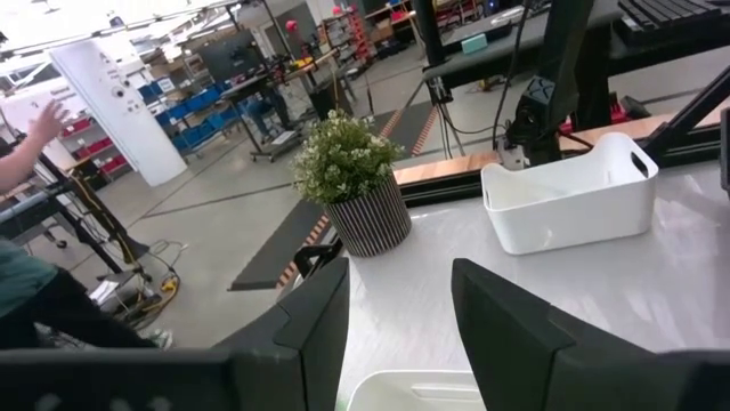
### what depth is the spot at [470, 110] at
About 321.9 centimetres.

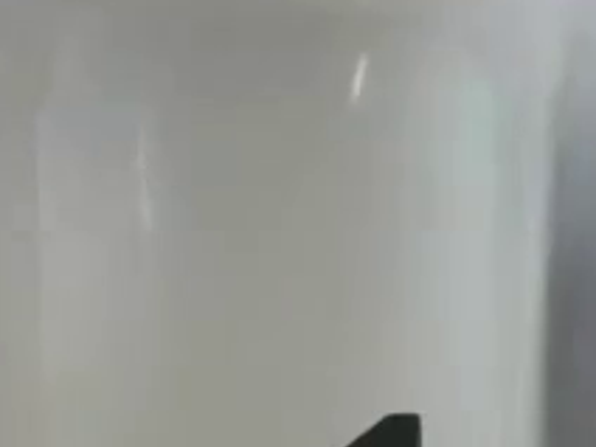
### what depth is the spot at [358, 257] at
About 26.1 centimetres.

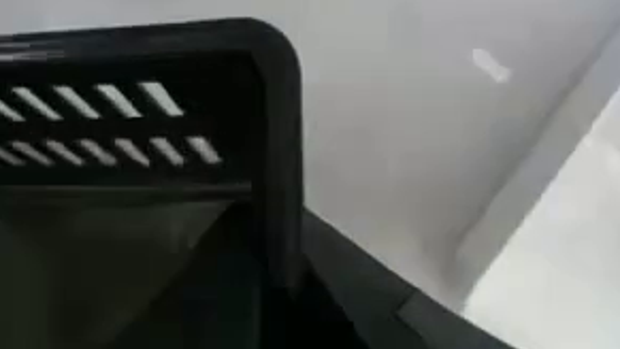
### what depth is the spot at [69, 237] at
About 21.1 centimetres.

